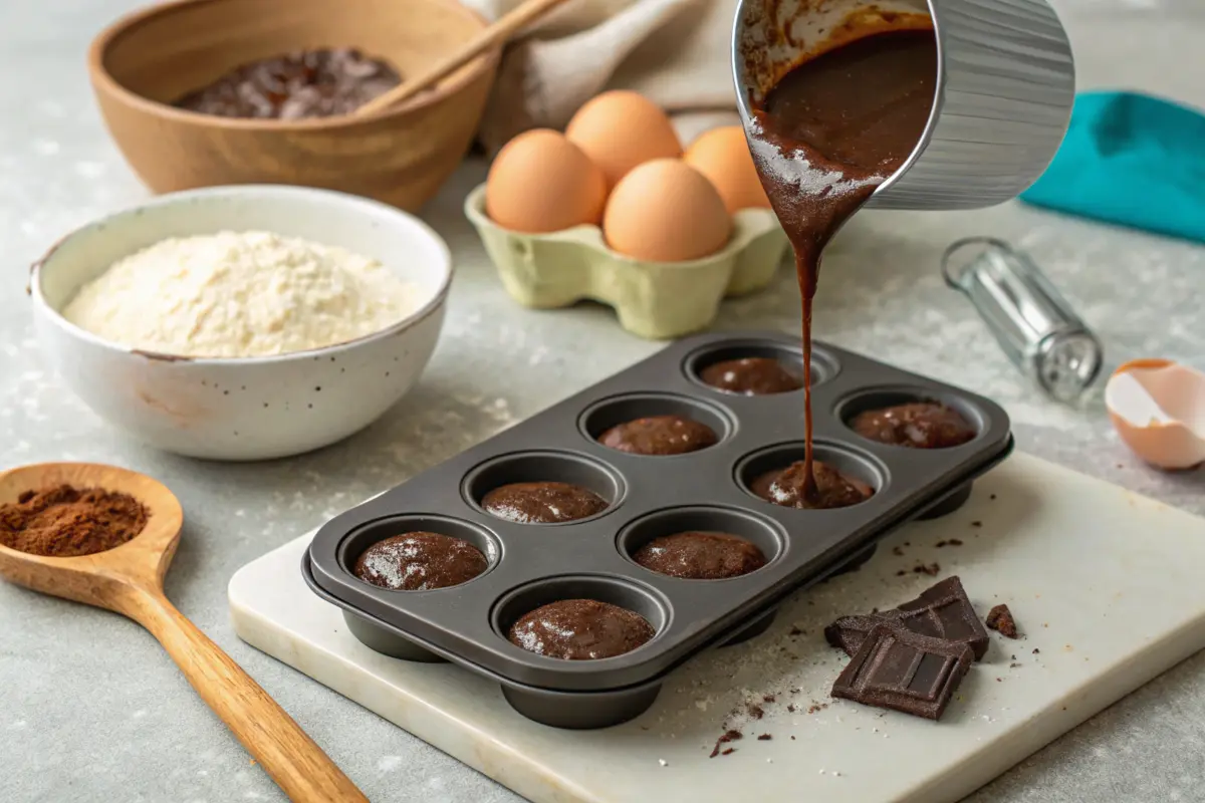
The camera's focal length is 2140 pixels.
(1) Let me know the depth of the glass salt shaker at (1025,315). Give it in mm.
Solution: ~753 mm.
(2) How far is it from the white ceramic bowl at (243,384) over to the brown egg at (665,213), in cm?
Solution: ~17.8 cm.
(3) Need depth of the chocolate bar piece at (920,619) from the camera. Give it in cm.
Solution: ~59.9 cm.
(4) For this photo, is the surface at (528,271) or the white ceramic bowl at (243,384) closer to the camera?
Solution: The white ceramic bowl at (243,384).
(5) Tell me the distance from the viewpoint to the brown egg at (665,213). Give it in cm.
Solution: ~75.3 cm.
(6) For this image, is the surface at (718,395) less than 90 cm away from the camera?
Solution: Yep.
